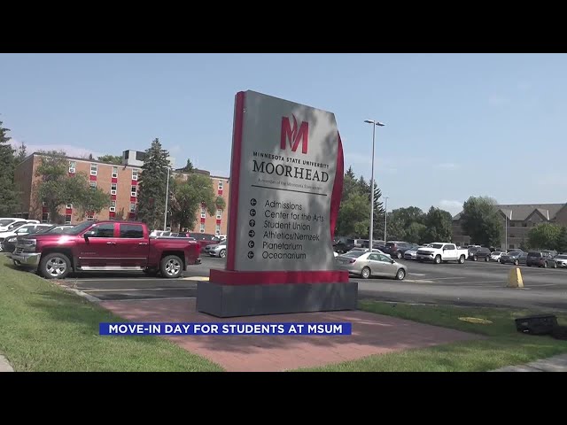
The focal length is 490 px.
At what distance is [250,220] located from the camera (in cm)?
959

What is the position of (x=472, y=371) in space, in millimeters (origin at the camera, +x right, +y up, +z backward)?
(2319, -1950, -6008)

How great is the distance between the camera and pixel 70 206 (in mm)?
66812

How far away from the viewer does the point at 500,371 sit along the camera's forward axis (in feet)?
20.0

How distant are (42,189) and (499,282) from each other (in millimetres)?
53457

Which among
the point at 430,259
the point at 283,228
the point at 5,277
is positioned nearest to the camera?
the point at 283,228

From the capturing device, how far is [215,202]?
74.1 meters

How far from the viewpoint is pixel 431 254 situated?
43.6 m

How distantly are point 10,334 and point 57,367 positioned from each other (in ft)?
5.87

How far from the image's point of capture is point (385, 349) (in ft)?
23.9

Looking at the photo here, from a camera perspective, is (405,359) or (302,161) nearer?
(405,359)

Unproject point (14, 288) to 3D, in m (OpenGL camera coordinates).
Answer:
(-5.88, -1.66, -10.72)

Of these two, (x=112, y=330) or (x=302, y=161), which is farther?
(x=302, y=161)

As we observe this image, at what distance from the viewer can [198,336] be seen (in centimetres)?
763

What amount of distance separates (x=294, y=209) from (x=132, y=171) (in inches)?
2788

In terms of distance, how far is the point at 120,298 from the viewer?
36.4 ft

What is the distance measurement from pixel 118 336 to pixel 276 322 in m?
2.97

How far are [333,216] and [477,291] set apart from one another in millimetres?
10997

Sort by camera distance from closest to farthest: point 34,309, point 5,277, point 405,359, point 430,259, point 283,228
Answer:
point 405,359, point 34,309, point 283,228, point 5,277, point 430,259

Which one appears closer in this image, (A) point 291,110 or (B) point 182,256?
(A) point 291,110

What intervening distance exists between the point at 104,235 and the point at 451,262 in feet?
128

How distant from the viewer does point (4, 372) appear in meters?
4.95

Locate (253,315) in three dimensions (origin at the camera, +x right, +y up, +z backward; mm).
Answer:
(-567, -1973, -9367)
